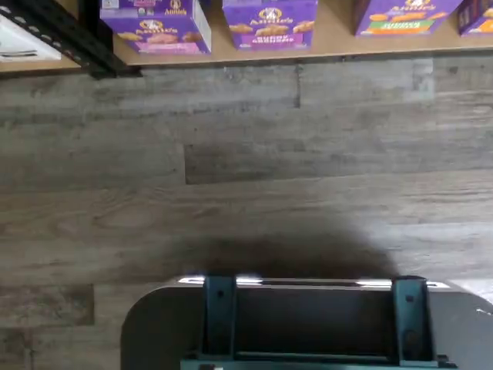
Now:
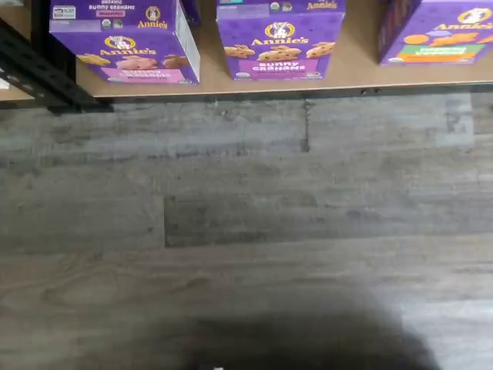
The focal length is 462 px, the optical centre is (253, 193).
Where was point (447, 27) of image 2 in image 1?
[399, 8]
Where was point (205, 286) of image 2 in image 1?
[217, 214]
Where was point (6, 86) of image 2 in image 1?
[59, 57]
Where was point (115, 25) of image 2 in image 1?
[147, 12]
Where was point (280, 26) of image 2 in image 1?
[271, 10]
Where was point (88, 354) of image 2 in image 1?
[128, 266]
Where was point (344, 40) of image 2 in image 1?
[327, 15]
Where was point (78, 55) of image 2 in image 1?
[118, 33]
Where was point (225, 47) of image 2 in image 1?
[230, 26]
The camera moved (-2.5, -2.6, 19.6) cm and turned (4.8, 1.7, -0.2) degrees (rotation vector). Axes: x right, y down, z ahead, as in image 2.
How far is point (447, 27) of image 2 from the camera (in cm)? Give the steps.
Match in image 1: (399, 8)
Lens distortion: small
With the camera's turn undone = (399, 8) rotated by (-4.8, -1.7, 0.2) degrees = (381, 53)
Shift in x = 381 − 447 = -66 px
Pixels from centre = 381 − 253 = 128 px
Depth = (focal length × move right − pixels from centre × move ahead) / shift = (462 × (-2.5) − 128 × 19.6) / (-66) = (-1155 − 2508.8) / (-66) = -3663.8 / (-66) = 55.5 cm
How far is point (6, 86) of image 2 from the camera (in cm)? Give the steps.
Match in image 1: (59, 57)
Lens distortion: small
With the camera's turn undone = (59, 57) rotated by (-4.8, -1.7, 0.2) degrees = (47, 96)
Shift in x = 47 − 6 = 41 px
Pixels from centre = 47 − 253 = -206 px
Depth = (focal length × move right − pixels from centre × move ahead) / shift = (462 × (-2.5) − (-206) × 19.6) / 41 = (-1155 − (-4037.6)) / 41 = 2882.6 / 41 = 70.3 cm
